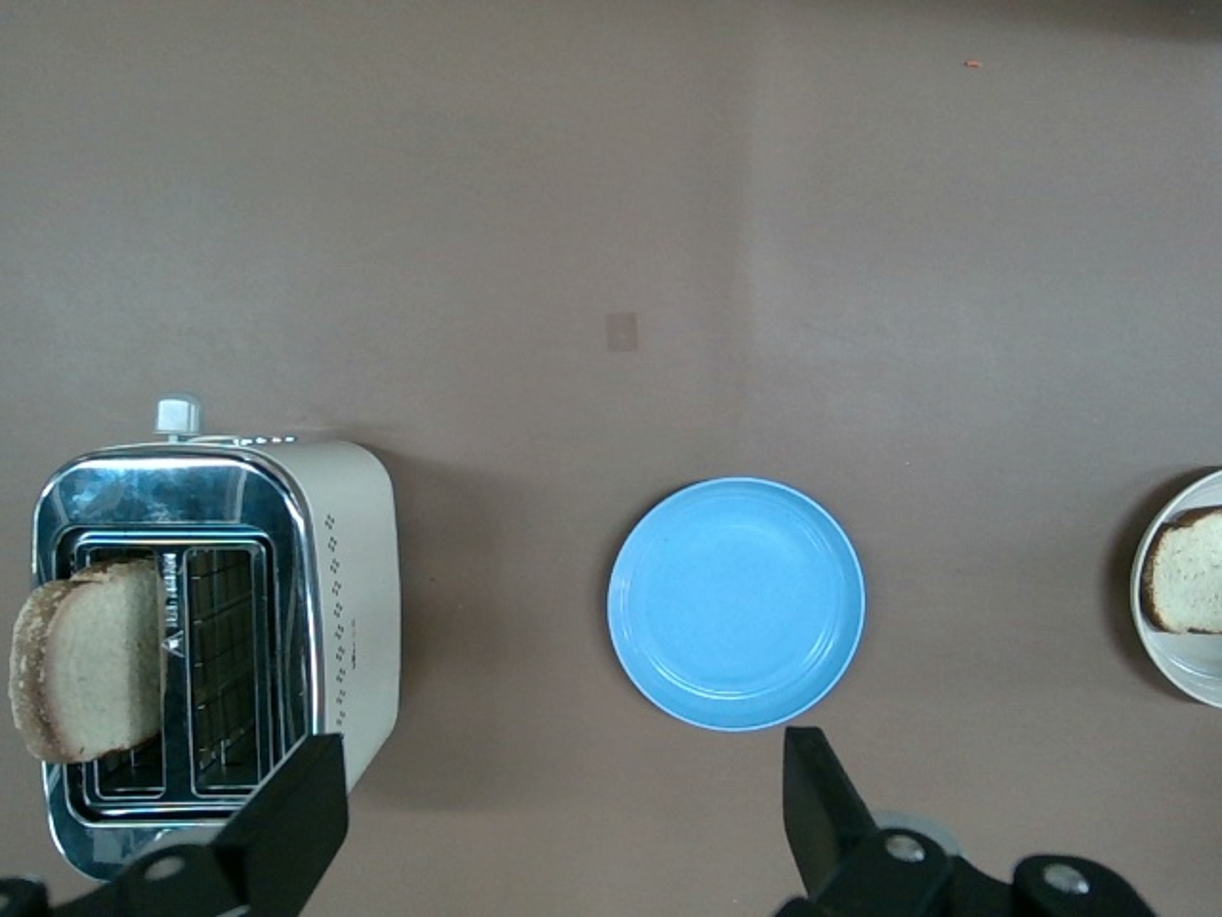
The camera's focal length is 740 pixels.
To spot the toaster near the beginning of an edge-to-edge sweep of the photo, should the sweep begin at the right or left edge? left
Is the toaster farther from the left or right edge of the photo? right
